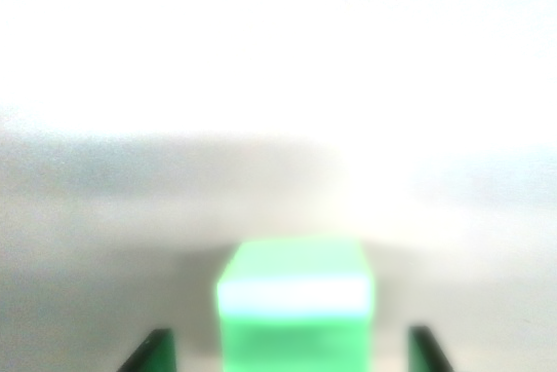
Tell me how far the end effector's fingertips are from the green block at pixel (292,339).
0.005 m
